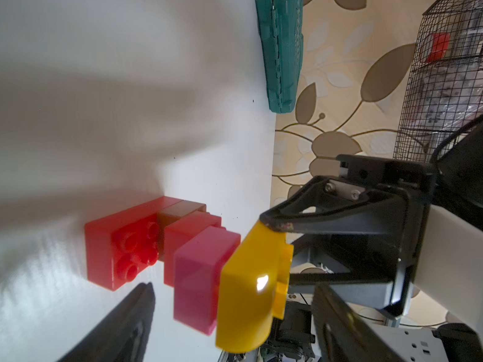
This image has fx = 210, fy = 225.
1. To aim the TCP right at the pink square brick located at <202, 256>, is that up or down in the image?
up
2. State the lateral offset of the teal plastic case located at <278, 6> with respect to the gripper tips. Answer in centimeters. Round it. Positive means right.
7
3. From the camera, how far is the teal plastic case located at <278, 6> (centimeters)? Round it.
30
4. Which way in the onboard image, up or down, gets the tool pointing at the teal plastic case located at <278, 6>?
up
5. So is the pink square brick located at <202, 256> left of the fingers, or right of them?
left
